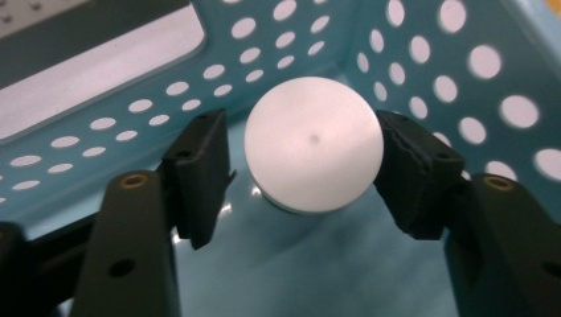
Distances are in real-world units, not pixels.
Operator: Let me check the distance from point (401, 110) to point (175, 46).
Robot: 11.4 cm.
Operator: I want the one farther from the camera, point (357, 101) or point (282, 41).
Robot: Point (282, 41).
Operator: Any idea how far point (87, 45) is from point (357, 101)?
Robot: 7.2 cm.
Operator: If I drew a straight line from point (282, 41) to point (45, 46), how long would it be?
Robot: 7.3 cm.
